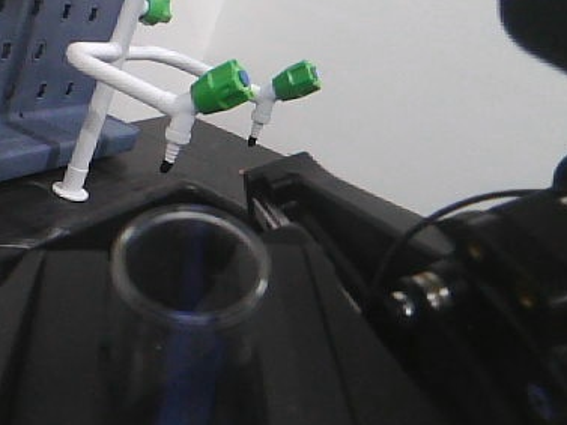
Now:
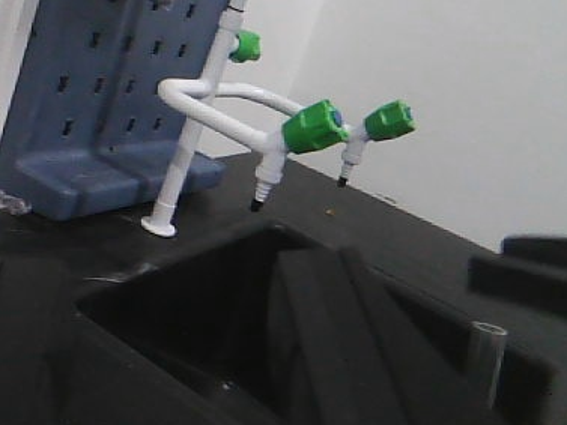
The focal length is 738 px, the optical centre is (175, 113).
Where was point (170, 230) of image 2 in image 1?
[83, 195]
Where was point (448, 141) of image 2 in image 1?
[355, 102]
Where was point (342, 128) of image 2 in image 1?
[248, 87]
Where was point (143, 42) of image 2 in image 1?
[52, 6]
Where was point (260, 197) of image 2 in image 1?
[170, 158]
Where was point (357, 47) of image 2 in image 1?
[268, 10]
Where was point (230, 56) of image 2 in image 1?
[140, 18]
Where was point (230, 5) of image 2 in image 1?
out of view
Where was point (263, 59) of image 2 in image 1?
[175, 22]
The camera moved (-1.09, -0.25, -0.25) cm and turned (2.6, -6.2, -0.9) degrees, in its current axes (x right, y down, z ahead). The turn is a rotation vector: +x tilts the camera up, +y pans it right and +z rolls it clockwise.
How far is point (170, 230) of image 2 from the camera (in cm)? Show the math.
In image 1: (83, 195)
Lens distortion: small
Corrected for the turn = (83, 195) rotated by (-2.6, 6.2, 0.9) degrees = (161, 228)
Parallax in x = 161 - 170 = -9 px, too small to triangulate
Estimated depth: about 88.9 cm
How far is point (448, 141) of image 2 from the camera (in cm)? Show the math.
In image 1: (355, 102)
Lens distortion: small
Corrected for the turn = (355, 102) rotated by (-2.6, 6.2, 0.9) degrees = (442, 139)
Parallax in x = 442 - 448 = -6 px, too small to triangulate
Estimated depth: about 136.9 cm
